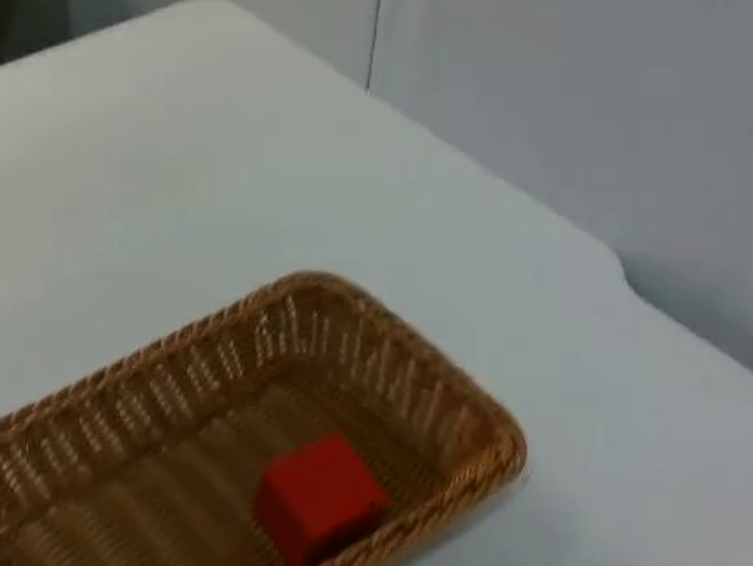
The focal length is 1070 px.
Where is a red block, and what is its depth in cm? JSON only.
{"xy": [322, 501], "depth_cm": 55.8}
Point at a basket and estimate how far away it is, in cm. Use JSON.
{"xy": [91, 515], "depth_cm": 61.1}
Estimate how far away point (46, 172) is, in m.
0.841
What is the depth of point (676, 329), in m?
0.753
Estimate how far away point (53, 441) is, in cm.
60.0
